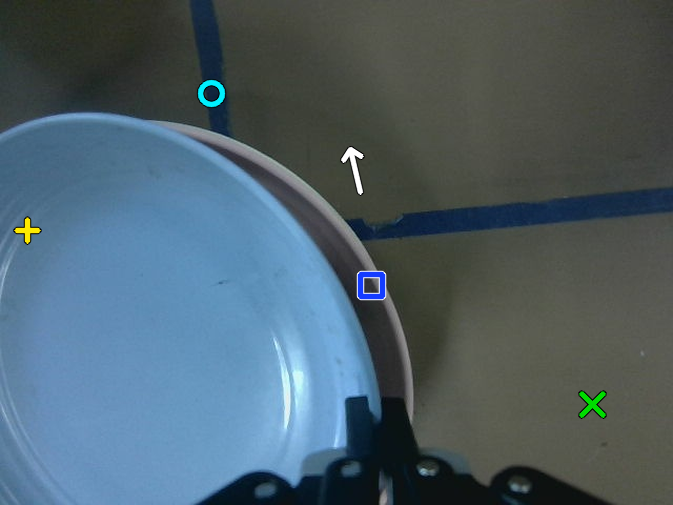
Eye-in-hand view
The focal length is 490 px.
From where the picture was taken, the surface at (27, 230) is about 18.9 centimeters away.
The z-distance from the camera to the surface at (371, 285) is 19.6 centimeters.
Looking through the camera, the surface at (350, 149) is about 19.7 centimeters away.
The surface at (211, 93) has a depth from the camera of 19.9 centimeters.
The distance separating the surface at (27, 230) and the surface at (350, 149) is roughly 13.0 centimeters.
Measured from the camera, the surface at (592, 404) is 21.3 centimeters away.
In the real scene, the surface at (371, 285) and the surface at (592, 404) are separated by 11.3 centimeters, point to point.
